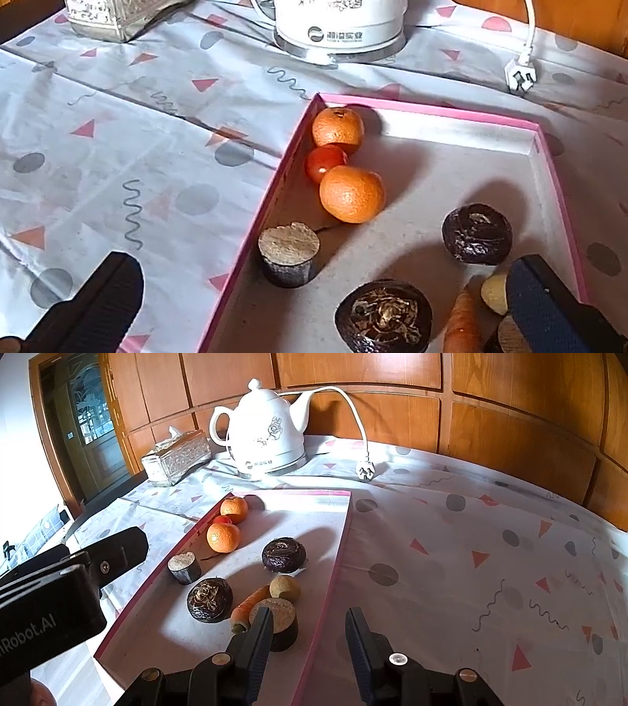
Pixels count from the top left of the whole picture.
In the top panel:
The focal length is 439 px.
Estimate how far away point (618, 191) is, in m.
0.305
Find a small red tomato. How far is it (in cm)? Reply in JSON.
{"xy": [325, 162], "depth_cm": 29.2}
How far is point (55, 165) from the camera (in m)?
0.315
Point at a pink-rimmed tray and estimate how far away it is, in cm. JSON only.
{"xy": [469, 166], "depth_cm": 32.3}
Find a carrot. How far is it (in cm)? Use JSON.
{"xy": [463, 331], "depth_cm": 19.5}
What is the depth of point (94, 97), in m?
0.400
